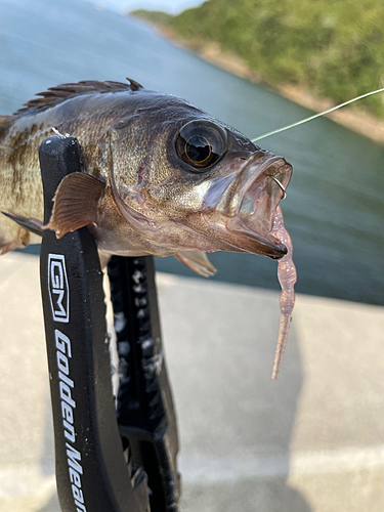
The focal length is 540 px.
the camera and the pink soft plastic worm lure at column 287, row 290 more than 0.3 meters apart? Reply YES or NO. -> NO.
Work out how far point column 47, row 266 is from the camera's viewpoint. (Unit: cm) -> It's about 13.7 centimeters away.
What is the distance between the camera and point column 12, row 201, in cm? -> Roughly 15.3 centimeters from the viewpoint.
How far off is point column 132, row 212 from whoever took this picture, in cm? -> Approximately 12.8 centimeters.
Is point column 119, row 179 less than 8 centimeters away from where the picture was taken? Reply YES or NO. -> NO.
